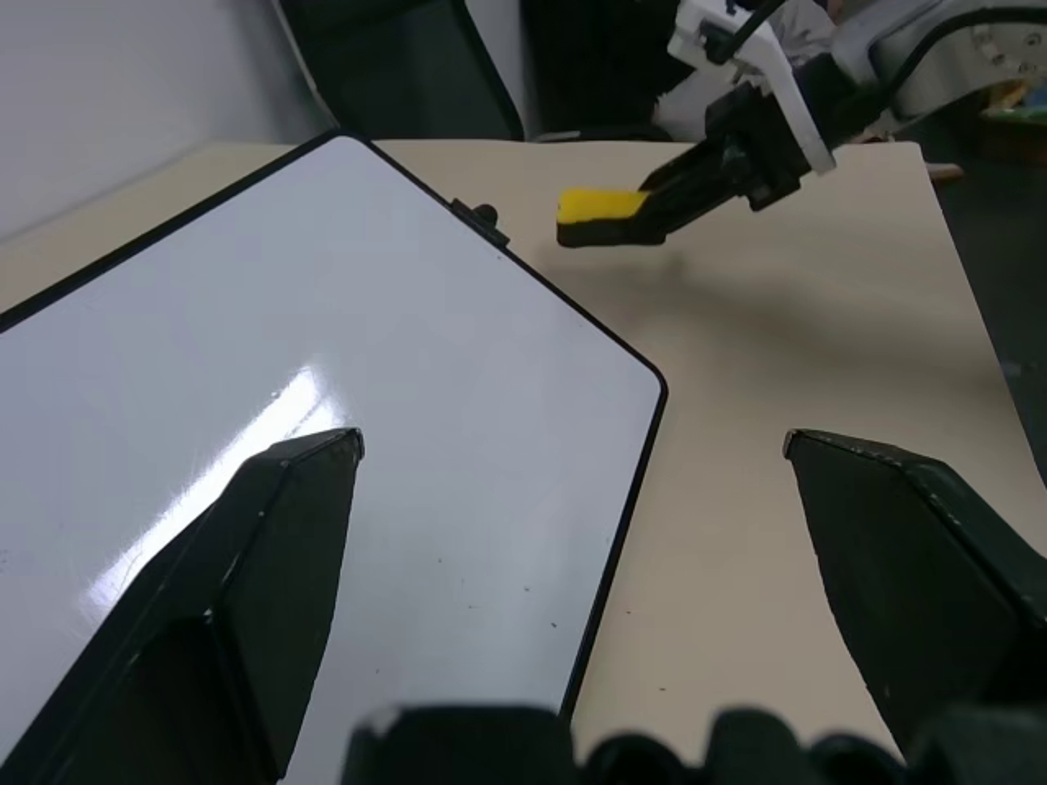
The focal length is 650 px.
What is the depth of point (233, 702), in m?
0.06
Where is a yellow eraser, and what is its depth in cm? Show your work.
Location: (583, 205)
Edges: (560, 206), (640, 206)
Apparent span = 640 - 560 = 80 px
Physical span ≈ 5.1 cm
Distance from the camera = focal length × physical span / apparent span = 650 × 5.1 / 80 = 41.4 cm
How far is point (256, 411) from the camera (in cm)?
19.7
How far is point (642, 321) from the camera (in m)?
0.37
